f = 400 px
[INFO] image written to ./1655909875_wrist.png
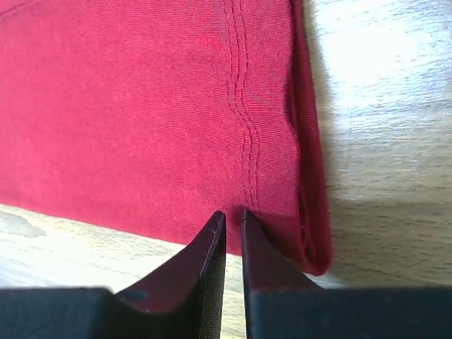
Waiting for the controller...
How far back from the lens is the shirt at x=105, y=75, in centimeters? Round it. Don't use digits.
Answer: Eighteen centimetres.
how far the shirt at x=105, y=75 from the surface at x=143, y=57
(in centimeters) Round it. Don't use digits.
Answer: Three centimetres.
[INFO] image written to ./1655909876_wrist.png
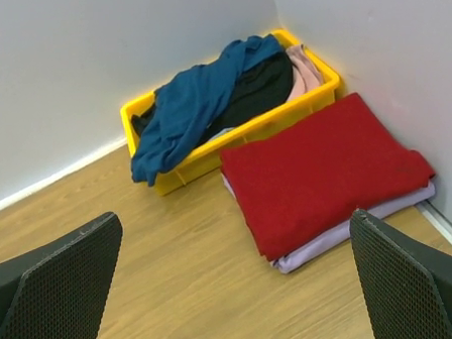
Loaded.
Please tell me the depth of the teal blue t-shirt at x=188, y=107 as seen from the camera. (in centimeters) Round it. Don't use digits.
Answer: Sixty-six centimetres.
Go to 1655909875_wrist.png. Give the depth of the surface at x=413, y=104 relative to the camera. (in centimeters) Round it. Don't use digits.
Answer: Ten centimetres.
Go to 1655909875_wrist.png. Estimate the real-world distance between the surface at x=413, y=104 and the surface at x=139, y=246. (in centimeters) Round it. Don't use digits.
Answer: Fifteen centimetres.
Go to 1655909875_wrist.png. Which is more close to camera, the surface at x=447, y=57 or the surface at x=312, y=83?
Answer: The surface at x=447, y=57.
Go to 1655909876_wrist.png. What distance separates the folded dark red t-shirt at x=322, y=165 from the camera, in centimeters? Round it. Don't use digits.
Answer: Fifty-five centimetres.
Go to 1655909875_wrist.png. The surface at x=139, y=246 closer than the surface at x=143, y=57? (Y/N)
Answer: N.
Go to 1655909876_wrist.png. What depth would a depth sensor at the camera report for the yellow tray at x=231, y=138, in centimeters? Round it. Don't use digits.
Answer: Sixty-four centimetres.
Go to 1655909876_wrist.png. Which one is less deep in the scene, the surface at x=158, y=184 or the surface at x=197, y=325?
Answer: The surface at x=197, y=325.
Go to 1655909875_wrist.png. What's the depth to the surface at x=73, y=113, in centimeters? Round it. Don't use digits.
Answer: Twenty-one centimetres.
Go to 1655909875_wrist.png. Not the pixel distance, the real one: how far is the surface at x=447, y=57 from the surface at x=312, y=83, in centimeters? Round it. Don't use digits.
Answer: Four centimetres.
